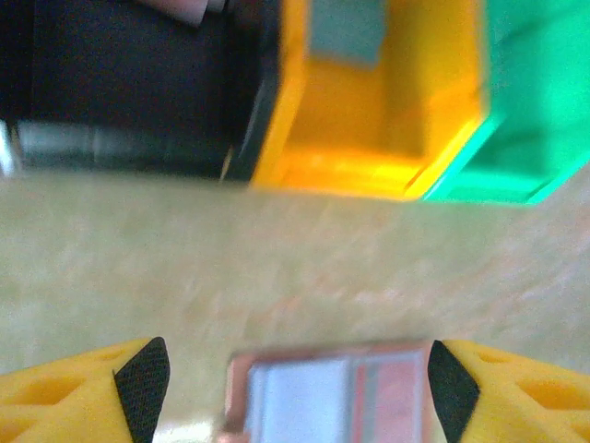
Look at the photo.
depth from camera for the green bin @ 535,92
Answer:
0.288 m.
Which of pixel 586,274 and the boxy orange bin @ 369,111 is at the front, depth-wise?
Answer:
The boxy orange bin @ 369,111.
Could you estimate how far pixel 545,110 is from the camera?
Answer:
0.282 m.
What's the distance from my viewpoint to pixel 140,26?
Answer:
0.202 m.
